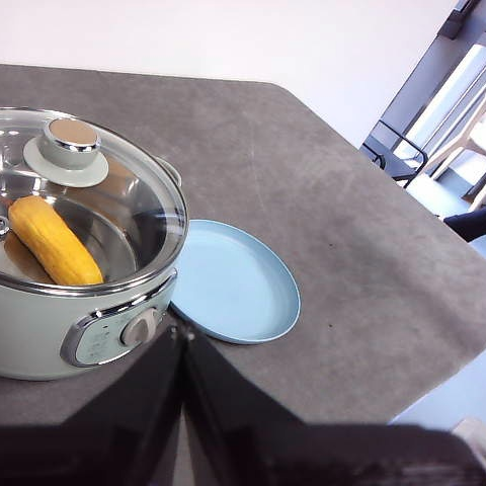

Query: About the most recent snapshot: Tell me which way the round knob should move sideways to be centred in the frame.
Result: right
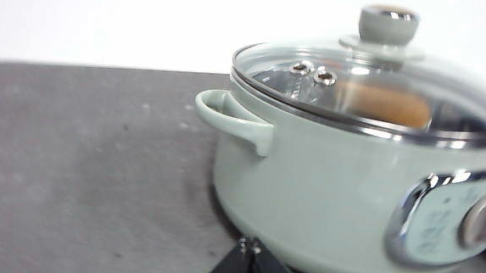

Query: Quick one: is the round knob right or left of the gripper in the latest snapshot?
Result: right
